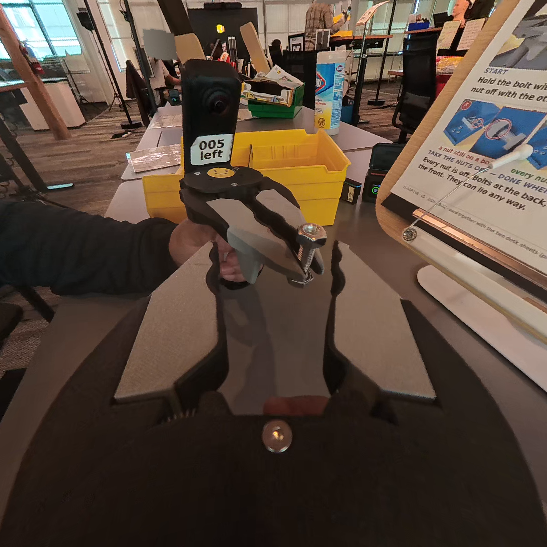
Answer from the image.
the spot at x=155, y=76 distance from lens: 131.4 inches.
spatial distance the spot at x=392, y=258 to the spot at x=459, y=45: 198.3 inches.
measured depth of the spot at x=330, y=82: 27.7 inches.
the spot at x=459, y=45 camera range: 131.5 inches.
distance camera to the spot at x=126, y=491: 1.7 inches.
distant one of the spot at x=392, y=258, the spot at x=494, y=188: The spot at x=392, y=258.
